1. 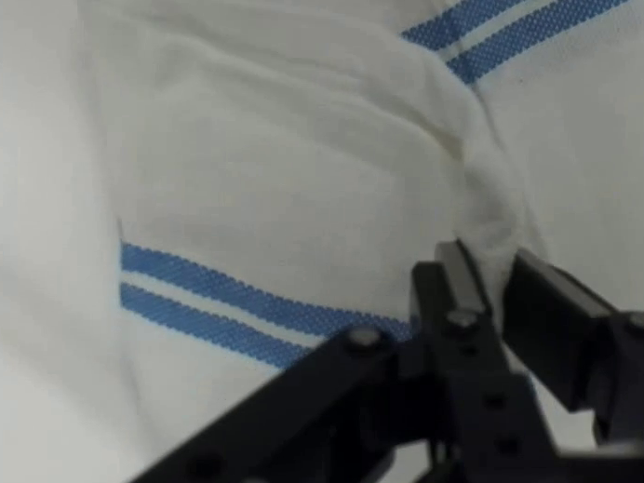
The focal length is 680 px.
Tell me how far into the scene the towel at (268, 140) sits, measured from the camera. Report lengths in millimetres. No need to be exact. Roughly 221 millimetres from the viewpoint.
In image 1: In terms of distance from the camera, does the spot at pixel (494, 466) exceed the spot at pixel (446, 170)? No.
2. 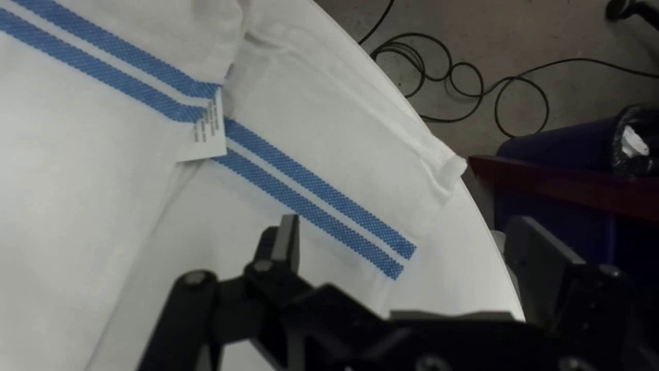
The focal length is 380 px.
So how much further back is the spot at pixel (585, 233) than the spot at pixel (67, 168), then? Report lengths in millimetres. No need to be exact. That's about 602 millimetres.
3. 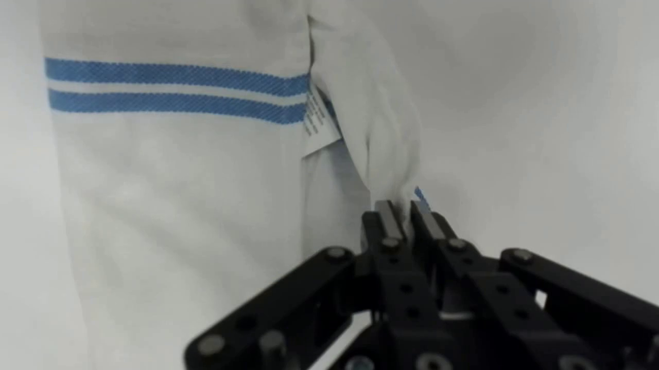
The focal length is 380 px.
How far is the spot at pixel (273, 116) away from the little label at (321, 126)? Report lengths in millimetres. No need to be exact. That's roughly 27 millimetres.
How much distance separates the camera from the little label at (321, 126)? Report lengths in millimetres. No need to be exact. Its depth is about 215 millimetres.
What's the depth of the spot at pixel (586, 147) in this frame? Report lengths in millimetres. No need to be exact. The spot at pixel (586, 147) sits about 235 millimetres away.
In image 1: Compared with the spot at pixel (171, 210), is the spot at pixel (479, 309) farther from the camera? No.
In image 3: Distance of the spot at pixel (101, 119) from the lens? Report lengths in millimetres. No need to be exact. 206 millimetres from the camera.
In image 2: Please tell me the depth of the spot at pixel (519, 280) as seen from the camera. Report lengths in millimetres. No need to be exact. Approximately 148 millimetres.
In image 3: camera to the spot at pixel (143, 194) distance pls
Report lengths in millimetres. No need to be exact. Maybe 220 millimetres.
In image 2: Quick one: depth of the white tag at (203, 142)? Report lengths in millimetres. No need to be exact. Depth: 206 millimetres.
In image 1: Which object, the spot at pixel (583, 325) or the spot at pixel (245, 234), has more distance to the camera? Looks like the spot at pixel (245, 234).
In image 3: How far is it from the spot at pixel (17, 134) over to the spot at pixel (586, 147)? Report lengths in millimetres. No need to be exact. It's about 330 millimetres.
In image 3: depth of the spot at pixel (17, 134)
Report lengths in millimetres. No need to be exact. Maybe 205 millimetres.
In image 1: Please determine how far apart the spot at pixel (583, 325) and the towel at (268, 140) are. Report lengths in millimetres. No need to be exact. My estimate is 126 millimetres.
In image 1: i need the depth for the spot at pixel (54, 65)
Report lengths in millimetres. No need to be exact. 223 millimetres or so.
